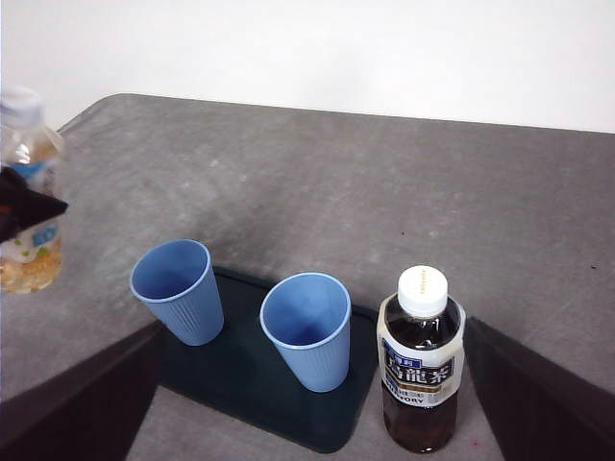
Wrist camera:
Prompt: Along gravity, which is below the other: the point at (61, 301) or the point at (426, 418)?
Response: the point at (61, 301)

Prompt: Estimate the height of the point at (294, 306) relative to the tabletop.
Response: approximately 0.07 metres

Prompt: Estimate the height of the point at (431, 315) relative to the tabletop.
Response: approximately 0.19 metres

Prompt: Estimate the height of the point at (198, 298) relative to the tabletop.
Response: approximately 0.09 metres

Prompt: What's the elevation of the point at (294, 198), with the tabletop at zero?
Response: approximately 0.00 metres

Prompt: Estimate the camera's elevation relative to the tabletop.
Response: approximately 0.43 metres

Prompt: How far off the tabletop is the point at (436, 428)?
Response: approximately 0.05 metres

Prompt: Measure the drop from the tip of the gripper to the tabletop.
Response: approximately 0.33 metres

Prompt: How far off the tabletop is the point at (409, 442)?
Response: approximately 0.02 metres

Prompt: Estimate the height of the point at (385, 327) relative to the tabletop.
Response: approximately 0.17 metres

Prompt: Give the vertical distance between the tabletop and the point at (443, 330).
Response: approximately 0.18 metres

